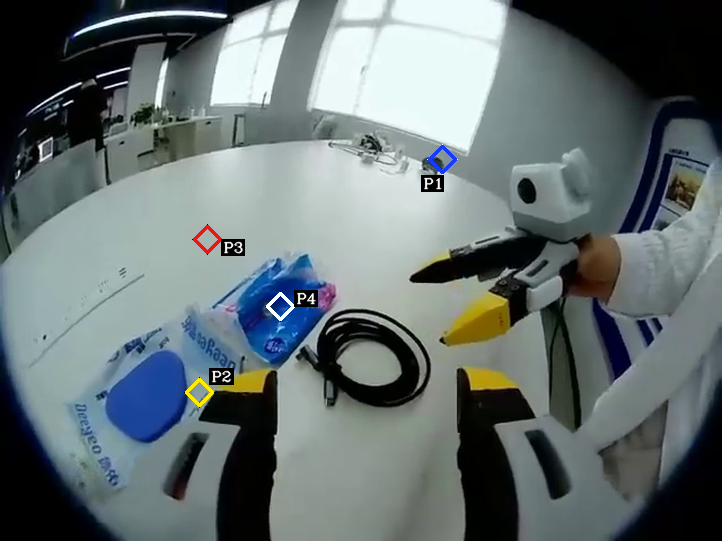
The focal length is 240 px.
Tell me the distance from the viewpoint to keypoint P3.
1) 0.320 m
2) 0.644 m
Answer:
1
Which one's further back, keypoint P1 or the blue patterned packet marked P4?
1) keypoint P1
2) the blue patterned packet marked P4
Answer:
1
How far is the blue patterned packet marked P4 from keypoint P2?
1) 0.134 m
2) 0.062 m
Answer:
1
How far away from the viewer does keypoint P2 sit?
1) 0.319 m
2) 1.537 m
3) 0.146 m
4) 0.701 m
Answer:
3
